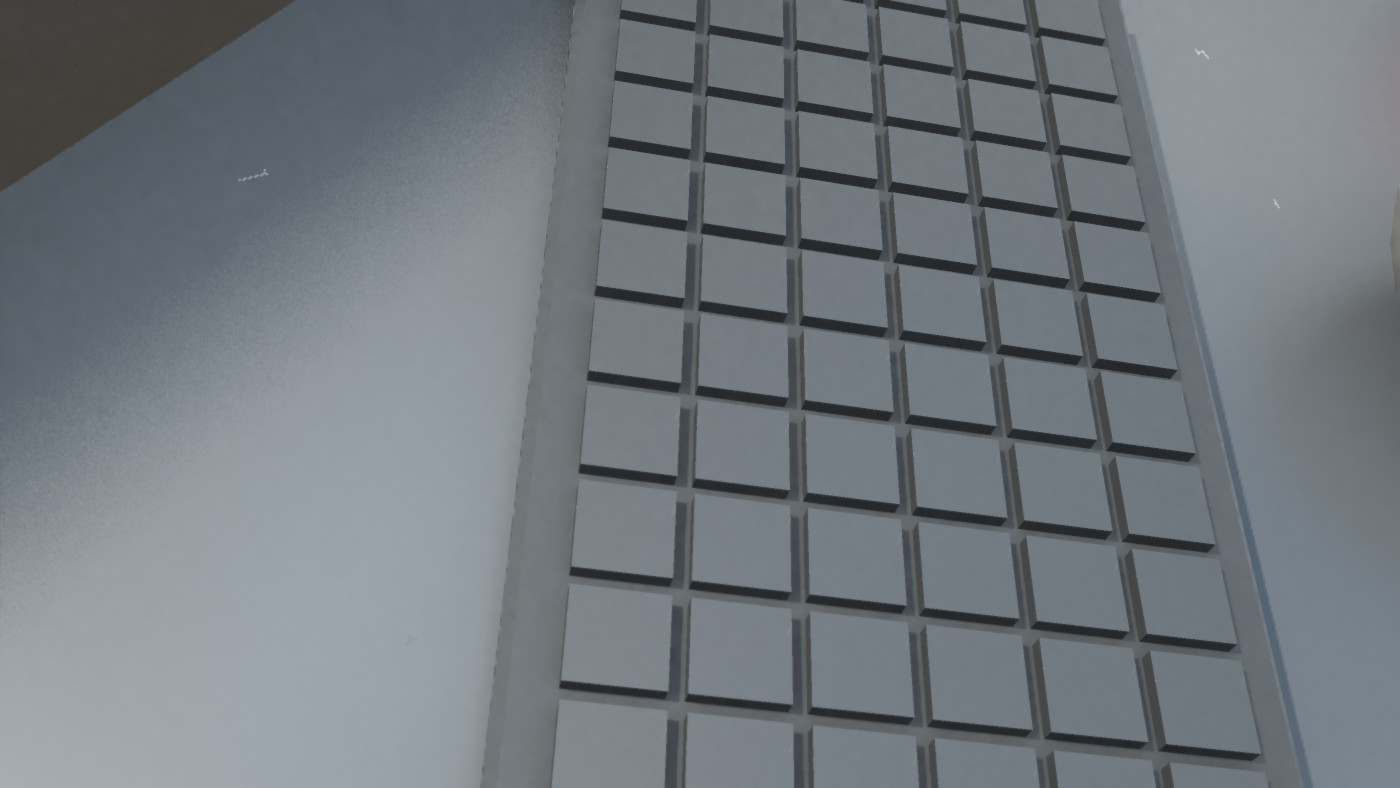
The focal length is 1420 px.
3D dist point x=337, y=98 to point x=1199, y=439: 7 inches
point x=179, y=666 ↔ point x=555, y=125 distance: 5 inches
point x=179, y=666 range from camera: 8 inches
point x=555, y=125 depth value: 12 inches
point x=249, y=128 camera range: 11 inches
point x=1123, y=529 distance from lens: 10 inches
